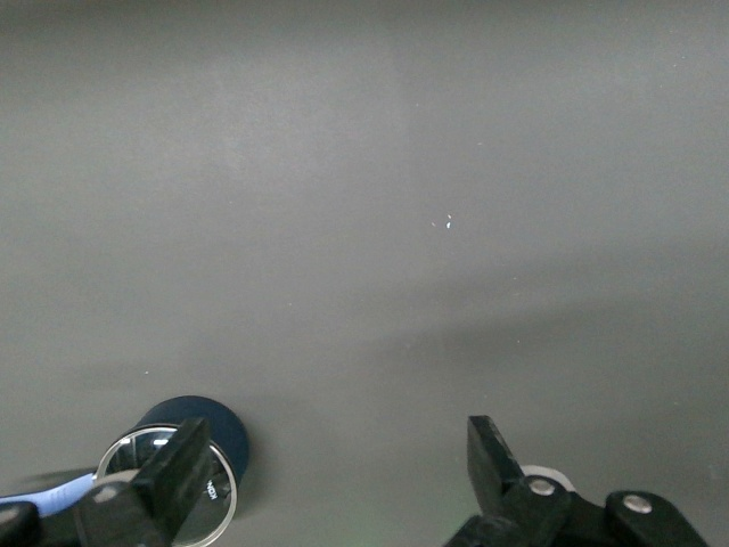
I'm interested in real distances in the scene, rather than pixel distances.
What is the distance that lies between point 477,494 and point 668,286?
22.17 inches

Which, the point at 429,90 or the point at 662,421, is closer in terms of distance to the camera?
the point at 429,90

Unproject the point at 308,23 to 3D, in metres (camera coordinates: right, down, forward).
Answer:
(-0.069, -0.291, 0.501)

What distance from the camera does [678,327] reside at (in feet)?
1.91

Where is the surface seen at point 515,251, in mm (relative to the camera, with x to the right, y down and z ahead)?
(187, -34, 560)

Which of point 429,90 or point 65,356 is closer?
point 429,90

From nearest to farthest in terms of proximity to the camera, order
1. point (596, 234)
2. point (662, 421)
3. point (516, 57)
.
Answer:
point (516, 57) < point (596, 234) < point (662, 421)

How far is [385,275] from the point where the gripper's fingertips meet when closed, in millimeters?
408

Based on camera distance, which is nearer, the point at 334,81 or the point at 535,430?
the point at 334,81

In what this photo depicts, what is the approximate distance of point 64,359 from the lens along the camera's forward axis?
1.927 feet

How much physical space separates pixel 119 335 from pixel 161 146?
25.4 cm

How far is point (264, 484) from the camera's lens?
63.1cm

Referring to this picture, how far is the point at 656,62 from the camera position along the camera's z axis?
0.51 meters

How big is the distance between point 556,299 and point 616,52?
0.983ft

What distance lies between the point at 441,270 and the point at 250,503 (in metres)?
0.43

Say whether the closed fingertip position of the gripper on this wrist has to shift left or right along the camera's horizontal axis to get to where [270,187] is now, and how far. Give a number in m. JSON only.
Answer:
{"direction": "left", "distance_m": 0.109}

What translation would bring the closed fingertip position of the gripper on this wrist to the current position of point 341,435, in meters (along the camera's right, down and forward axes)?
(-0.027, 0.157, 0.450)

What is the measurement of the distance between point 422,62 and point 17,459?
29.99 inches

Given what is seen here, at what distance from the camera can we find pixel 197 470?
141mm

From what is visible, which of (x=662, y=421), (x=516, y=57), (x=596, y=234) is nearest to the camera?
(x=516, y=57)

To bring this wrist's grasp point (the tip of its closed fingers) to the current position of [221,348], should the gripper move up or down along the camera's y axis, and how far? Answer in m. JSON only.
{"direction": "down", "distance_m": 0.030}

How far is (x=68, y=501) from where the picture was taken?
557 mm

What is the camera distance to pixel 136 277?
56.4 cm

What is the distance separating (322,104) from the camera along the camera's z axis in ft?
1.71

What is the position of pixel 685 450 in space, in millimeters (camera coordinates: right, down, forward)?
(450, 245, 622)

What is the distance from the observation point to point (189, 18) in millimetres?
499

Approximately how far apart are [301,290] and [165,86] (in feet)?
0.95
